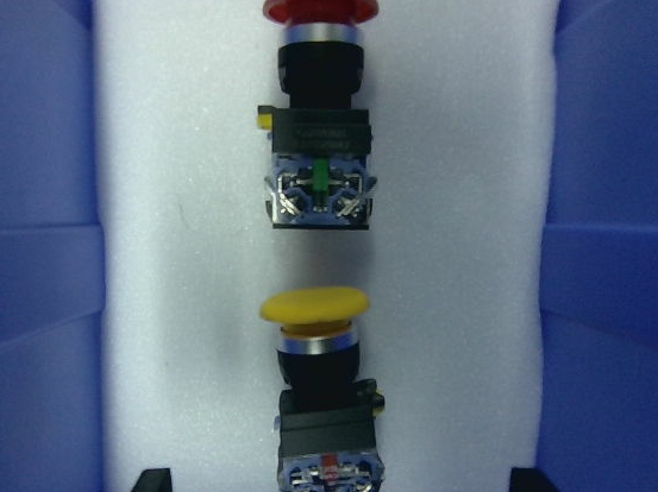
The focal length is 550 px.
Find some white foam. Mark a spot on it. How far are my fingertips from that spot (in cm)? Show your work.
Where the fingertips would meet: pixel (345, 479), depth ≈ 16.0 cm
White foam: pixel (457, 94), depth ≈ 20.7 cm
Ahead = object depth − fingertip depth = 20.7 − 16.0 = 4.7 cm
Right of the fingertips ≈ 4.6 cm
Down from the fingertips ≈ -12.8 cm
Straight-line distance = √(ahead² + right² + down²) = √(4.7² + 4.6² + (-12.8)²) = 14.4 cm
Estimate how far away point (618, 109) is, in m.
0.168
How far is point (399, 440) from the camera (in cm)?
22.0
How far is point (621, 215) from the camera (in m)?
0.165
